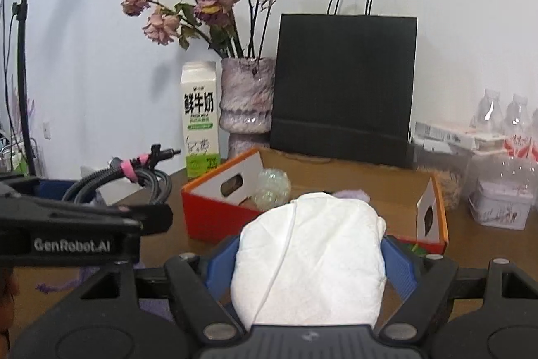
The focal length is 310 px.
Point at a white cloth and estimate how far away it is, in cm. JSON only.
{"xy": [309, 263], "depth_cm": 12.0}
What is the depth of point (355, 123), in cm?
52.1
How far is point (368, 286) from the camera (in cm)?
11.4
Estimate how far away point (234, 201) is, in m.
0.486
